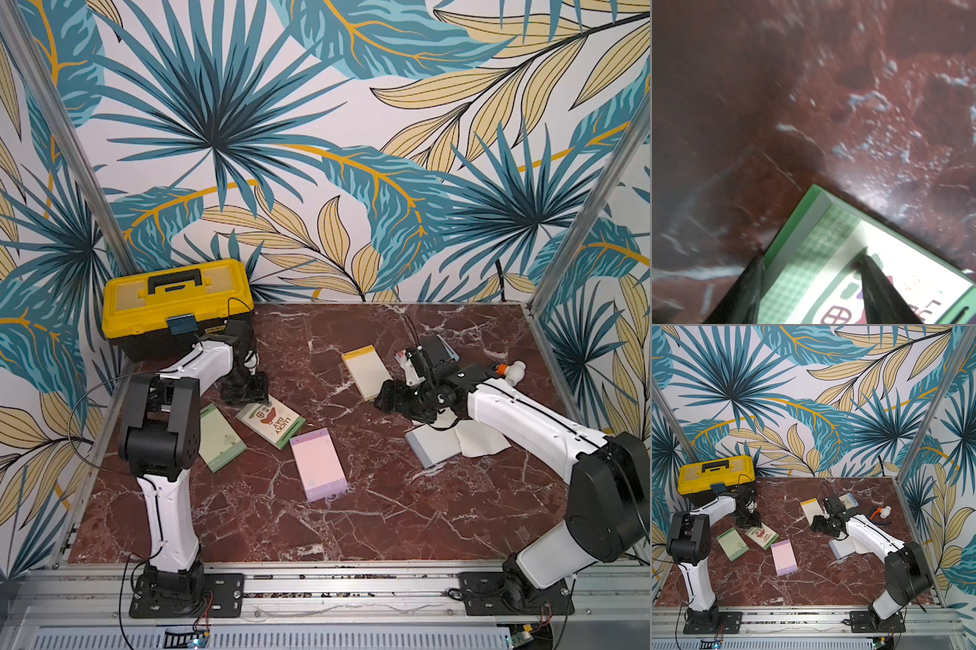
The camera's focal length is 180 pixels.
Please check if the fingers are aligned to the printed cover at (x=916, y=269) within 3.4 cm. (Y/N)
N
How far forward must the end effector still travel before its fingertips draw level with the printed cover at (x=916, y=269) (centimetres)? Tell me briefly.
Around 0.5 cm to go.
